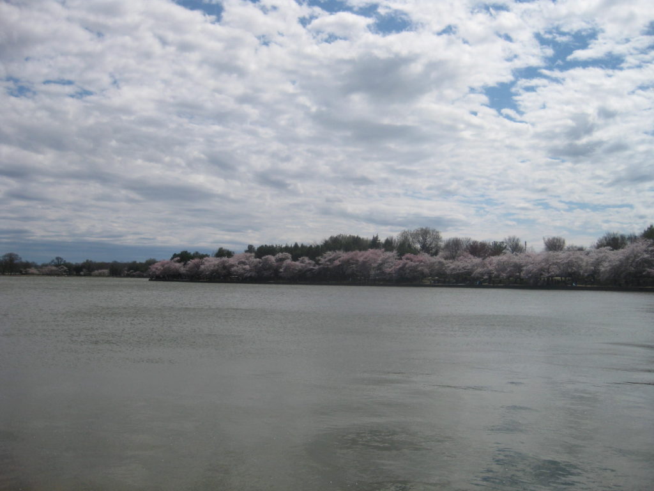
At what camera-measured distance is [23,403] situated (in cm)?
873

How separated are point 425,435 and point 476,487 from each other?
172cm

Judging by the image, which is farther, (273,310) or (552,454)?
(273,310)

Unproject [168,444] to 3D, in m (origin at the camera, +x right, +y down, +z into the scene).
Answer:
(-2.09, 2.61, 6.76)

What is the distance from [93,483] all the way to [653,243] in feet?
252

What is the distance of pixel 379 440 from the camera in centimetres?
700

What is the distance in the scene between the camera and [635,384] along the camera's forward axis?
10719 millimetres

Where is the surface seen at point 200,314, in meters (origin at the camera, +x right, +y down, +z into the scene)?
(-7.28, 3.96, 29.66)

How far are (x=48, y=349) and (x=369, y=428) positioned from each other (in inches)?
460

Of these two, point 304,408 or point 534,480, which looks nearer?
point 534,480

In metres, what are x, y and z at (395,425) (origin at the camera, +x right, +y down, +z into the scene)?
(1.03, 2.69, 7.69)

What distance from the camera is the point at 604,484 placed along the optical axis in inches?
223

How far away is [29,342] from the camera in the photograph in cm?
1644

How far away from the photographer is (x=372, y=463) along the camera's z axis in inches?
243

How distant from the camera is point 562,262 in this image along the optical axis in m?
76.2

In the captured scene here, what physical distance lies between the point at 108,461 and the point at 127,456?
0.23m

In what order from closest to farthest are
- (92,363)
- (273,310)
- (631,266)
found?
(92,363) < (273,310) < (631,266)

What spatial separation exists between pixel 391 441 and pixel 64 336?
605 inches

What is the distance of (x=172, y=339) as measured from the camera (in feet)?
58.7

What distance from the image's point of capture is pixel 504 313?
3216 centimetres

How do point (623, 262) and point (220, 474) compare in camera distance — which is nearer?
point (220, 474)

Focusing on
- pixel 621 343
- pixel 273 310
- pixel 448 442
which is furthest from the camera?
pixel 273 310

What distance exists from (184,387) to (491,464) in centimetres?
626
